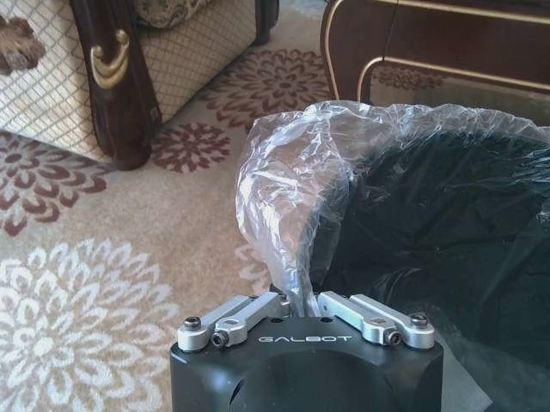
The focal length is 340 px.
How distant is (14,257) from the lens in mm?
682

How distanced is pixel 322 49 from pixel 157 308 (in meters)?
0.579

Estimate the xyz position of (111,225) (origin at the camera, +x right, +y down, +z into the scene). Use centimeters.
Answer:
(-36.5, 3.1, 74.4)

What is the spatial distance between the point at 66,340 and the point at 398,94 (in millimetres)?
1131

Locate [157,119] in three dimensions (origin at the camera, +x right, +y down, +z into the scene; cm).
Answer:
(-31.4, -24.2, 89.0)

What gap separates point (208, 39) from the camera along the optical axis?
0.984 meters

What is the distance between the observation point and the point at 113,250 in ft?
2.298

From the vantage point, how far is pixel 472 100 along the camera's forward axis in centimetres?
112.0

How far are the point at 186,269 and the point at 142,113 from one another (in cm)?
40.1

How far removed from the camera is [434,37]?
0.554 m

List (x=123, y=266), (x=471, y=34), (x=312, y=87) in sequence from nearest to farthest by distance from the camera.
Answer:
(x=471, y=34), (x=123, y=266), (x=312, y=87)

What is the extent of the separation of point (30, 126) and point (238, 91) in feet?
1.985

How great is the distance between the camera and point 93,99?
68.6 centimetres

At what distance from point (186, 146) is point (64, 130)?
0.296m

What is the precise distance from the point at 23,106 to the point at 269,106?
2.102 ft

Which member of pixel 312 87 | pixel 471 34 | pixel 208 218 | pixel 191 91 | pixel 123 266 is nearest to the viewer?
pixel 471 34

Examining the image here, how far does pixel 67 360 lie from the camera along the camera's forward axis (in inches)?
21.80

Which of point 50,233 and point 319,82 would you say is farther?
point 319,82

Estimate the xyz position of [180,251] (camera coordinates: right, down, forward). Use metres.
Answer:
(-0.199, 0.083, 0.703)

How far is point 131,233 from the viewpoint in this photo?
73.1 cm

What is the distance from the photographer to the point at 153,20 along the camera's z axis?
2.436ft

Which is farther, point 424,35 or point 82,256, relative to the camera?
point 82,256
